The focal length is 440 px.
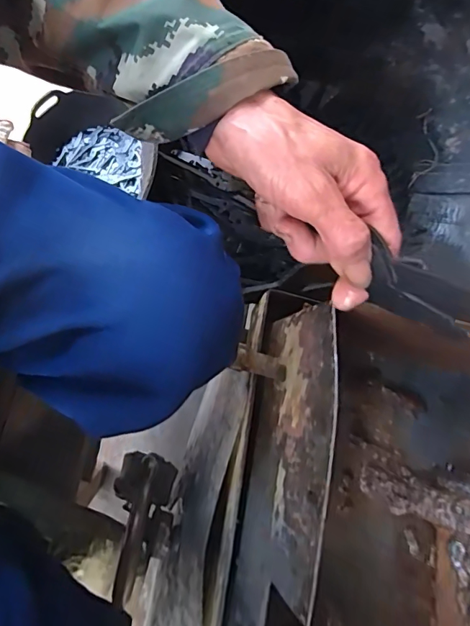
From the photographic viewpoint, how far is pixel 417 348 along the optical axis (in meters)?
0.42

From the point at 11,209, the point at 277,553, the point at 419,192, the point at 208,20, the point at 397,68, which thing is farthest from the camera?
the point at 419,192

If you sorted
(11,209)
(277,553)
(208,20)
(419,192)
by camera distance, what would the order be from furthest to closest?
(419,192) → (277,553) → (11,209) → (208,20)

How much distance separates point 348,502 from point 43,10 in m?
0.45

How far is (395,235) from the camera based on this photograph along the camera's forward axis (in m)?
0.26

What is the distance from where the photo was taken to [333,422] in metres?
0.29

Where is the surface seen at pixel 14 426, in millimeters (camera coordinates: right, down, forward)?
(-326, 156, 661)

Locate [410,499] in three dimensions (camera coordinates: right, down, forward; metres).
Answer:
(0.127, 0.128, 0.437)

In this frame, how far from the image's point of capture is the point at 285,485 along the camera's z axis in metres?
0.33

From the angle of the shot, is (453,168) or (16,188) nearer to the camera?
(16,188)

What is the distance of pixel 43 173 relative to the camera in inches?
9.69

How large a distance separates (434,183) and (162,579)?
51.5 centimetres

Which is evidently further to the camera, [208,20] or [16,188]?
[16,188]

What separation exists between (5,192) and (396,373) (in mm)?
385

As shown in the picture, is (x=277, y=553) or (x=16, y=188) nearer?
(x=16, y=188)

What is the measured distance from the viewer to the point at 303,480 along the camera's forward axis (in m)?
0.31

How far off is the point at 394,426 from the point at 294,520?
0.19 meters

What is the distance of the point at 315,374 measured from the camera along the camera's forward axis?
318 millimetres

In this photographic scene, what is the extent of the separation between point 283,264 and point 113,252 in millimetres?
309

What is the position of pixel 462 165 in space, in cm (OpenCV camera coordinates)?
(25.6, -18.0, 53.8)

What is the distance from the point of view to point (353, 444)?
1.487 feet

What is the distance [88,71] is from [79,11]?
1.85 inches

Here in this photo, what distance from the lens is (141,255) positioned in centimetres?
22.1
